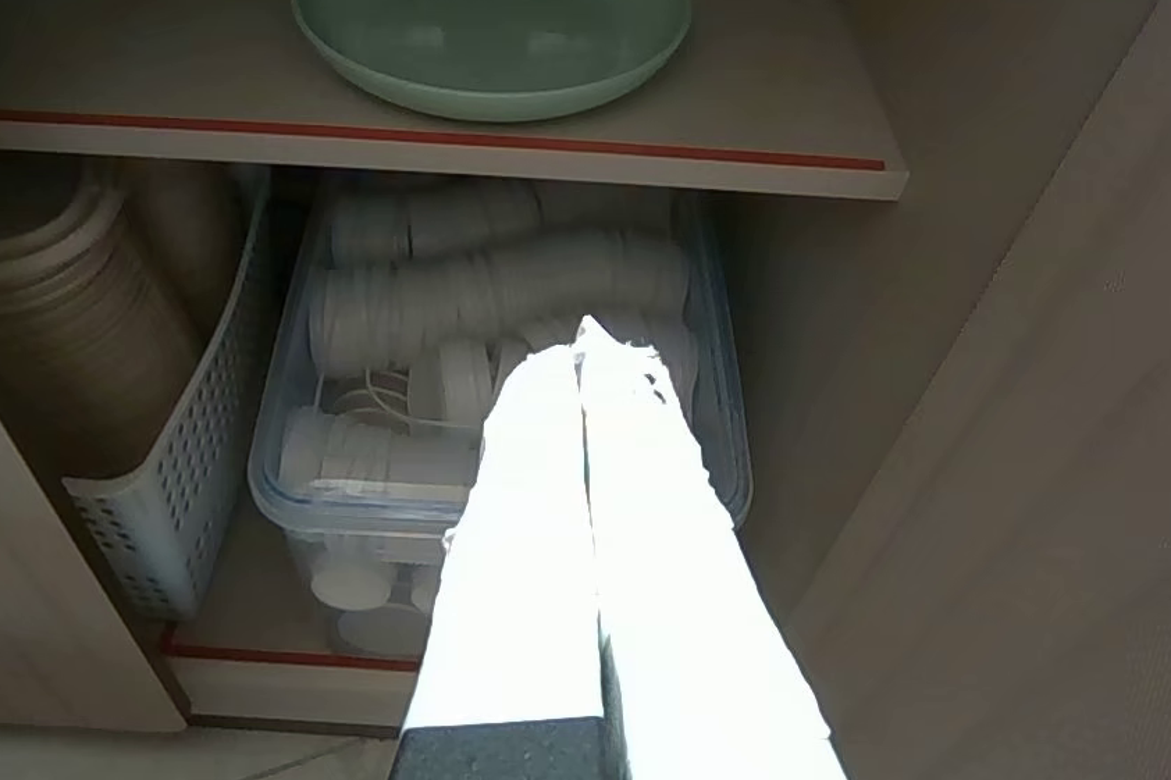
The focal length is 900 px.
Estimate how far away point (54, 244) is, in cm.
50.3
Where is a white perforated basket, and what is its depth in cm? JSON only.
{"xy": [196, 470], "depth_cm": 64.0}
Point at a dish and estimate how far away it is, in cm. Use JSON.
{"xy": [490, 11], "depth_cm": 47.4}
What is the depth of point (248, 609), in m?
0.702
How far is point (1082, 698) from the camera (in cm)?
26.8
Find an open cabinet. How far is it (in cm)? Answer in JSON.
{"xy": [1004, 374], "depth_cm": 30.4}
